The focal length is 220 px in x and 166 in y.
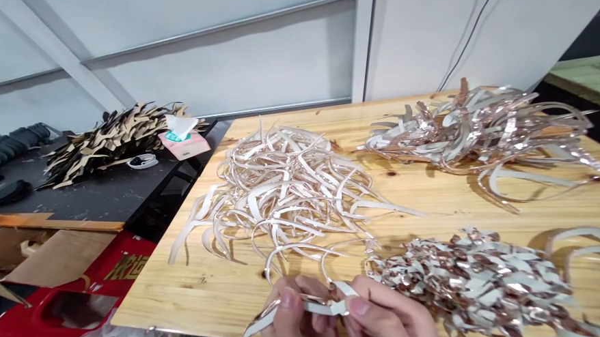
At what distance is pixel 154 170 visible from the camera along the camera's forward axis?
0.539 metres

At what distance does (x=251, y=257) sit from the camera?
0.306m

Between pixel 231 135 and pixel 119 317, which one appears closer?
pixel 119 317

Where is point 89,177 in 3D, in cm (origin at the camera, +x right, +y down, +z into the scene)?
(-61.6, 3.3, 56.5)

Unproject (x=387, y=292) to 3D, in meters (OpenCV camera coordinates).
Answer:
(0.068, 0.129, 0.159)

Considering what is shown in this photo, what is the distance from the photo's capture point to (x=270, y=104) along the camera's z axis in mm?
831

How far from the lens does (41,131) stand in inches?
35.73

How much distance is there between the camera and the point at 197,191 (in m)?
0.481

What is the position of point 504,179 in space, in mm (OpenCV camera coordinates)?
(334, 29, 399)

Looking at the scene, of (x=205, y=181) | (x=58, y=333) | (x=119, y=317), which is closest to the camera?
(x=119, y=317)

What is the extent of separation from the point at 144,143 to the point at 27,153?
678 mm

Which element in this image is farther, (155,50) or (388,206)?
(155,50)

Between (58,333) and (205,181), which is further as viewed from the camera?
(58,333)

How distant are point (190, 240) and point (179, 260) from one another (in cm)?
4.8

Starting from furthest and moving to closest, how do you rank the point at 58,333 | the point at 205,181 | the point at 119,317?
1. the point at 58,333
2. the point at 205,181
3. the point at 119,317

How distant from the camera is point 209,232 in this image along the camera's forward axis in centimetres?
33.7

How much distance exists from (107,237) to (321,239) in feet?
1.851

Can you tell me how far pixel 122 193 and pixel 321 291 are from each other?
532 mm

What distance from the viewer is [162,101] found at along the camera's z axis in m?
0.739

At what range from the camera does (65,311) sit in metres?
0.848

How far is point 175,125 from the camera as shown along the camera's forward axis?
21.75 inches

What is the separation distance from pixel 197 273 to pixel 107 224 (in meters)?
0.256

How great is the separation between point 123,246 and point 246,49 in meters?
0.901
